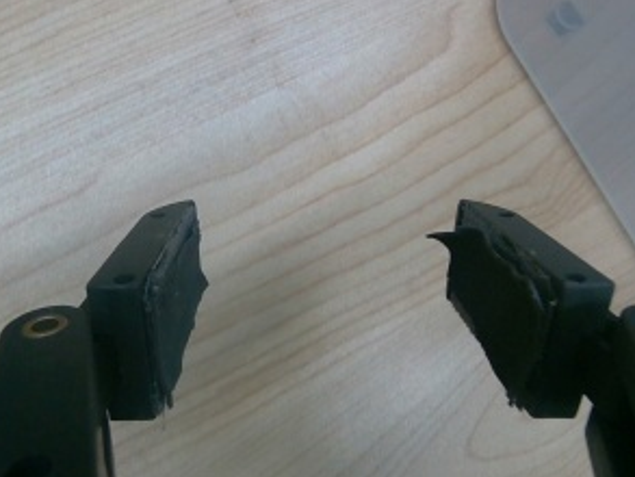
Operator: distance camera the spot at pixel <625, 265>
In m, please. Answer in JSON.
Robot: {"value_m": 0.166}
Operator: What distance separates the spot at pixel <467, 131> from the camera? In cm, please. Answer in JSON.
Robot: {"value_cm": 16.3}
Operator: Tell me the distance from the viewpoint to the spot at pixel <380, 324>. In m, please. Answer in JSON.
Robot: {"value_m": 0.146}
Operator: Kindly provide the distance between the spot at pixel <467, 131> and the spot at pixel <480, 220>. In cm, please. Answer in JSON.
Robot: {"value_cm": 7.3}
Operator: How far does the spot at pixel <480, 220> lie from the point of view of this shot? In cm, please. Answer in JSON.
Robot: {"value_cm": 10.0}
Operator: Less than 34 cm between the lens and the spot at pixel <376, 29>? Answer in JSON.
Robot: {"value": true}
